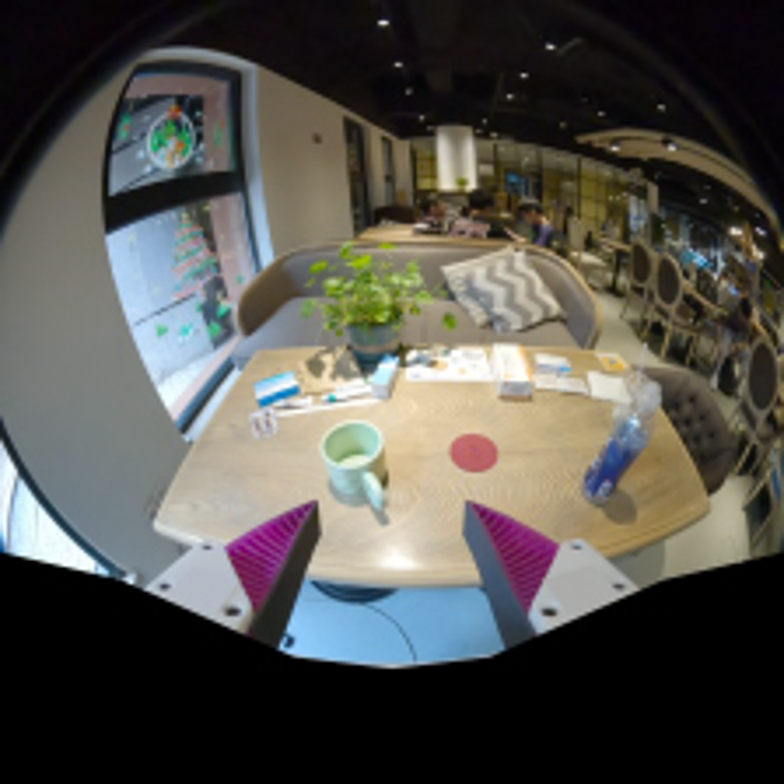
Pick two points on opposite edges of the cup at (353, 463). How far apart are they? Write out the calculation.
True size ~ 12.5 cm
Opposite edges: (353, 421), (353, 495)
Size in the image = 495 - 421 = 74 px
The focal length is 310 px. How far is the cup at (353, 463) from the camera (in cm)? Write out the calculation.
Depth = focal length * true size / size in the image = 310 * 12.5 / 74 = 52.4 cm
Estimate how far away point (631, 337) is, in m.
2.34
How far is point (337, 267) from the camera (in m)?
1.66
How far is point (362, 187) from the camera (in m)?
3.75
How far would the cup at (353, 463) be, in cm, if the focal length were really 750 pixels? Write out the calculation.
Depth = focal length * true size / size in the image = 750 * 12.5 / 74 = 126.7 cm
